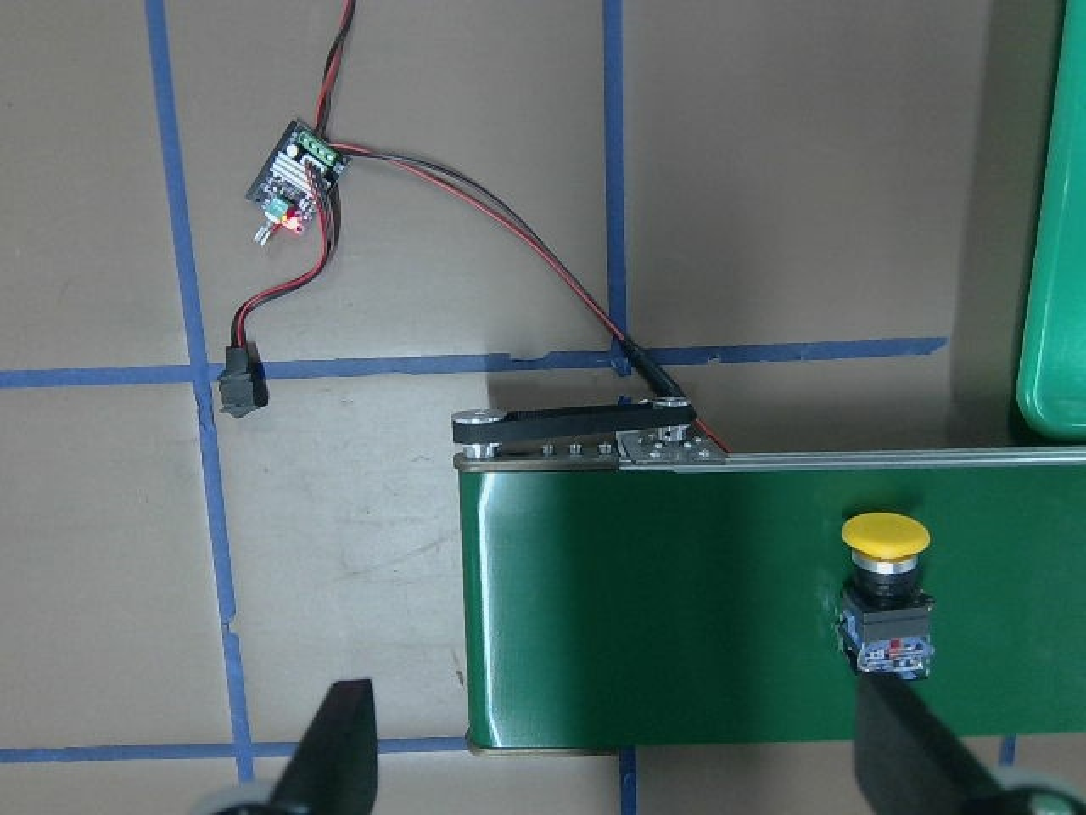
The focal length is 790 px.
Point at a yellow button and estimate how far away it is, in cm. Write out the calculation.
Position in the image: (884, 535)
Edges: (842, 536), (929, 536)
Size in pixels = 929 - 842 = 87 px
Actual size ≈ 3.9 cm
Distance = focal length × actual size / size in pixels = 790 × 3.9 / 87 = 35.4 cm
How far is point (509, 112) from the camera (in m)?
0.421
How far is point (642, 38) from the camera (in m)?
0.415
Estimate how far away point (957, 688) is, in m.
0.407
